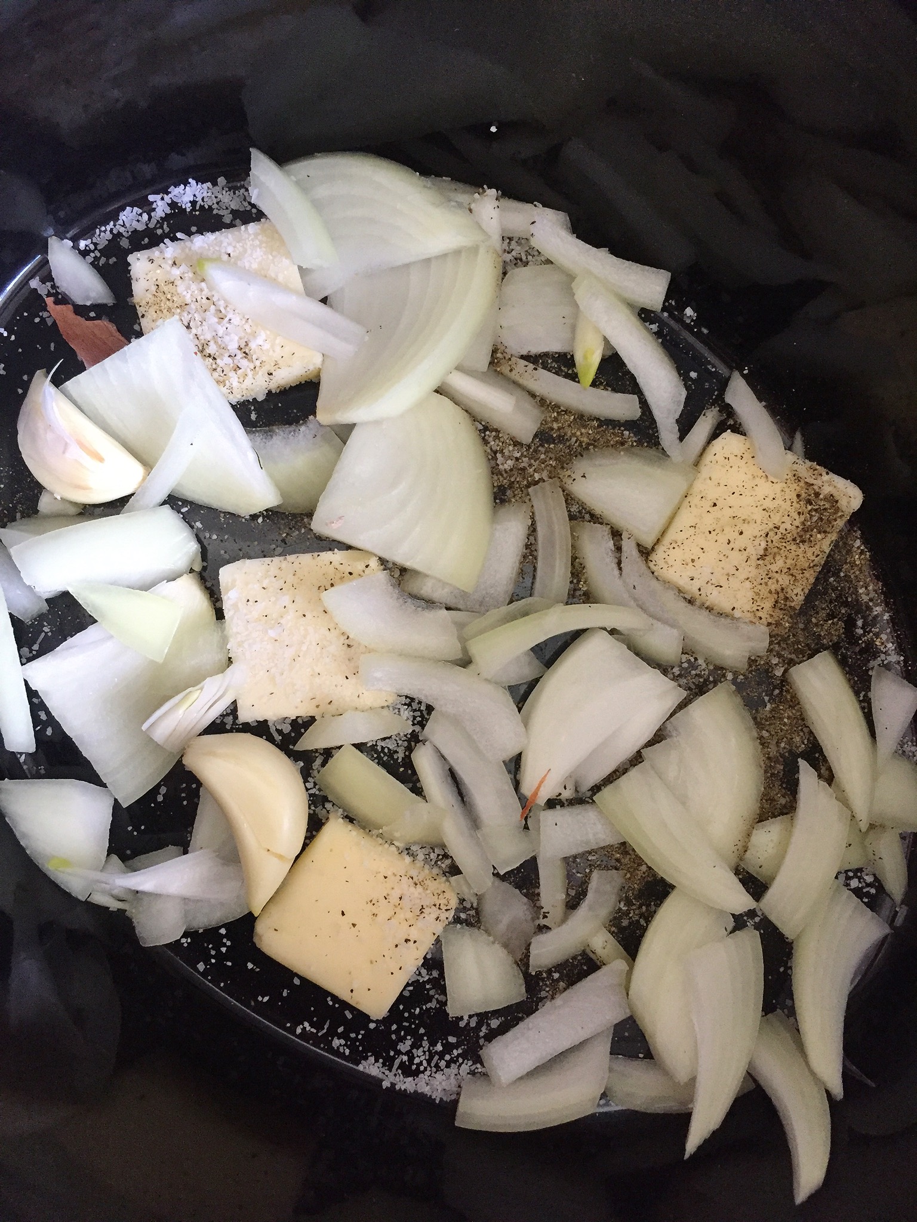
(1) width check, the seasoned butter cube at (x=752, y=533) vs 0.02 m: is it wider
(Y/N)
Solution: Y.
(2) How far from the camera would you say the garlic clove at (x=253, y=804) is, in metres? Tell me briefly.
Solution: From the lens, the garlic clove at (x=253, y=804) is about 0.179 m away.
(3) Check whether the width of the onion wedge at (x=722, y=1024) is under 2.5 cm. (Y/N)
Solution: Y.
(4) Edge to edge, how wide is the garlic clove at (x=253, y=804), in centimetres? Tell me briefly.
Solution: The garlic clove at (x=253, y=804) measures 1.6 cm across.
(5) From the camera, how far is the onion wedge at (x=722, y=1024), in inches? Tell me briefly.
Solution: The range from the camera to the onion wedge at (x=722, y=1024) is 7.2 in.
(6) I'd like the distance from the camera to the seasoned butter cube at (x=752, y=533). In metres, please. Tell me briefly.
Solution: The distance from the camera to the seasoned butter cube at (x=752, y=533) is 0.185 m.
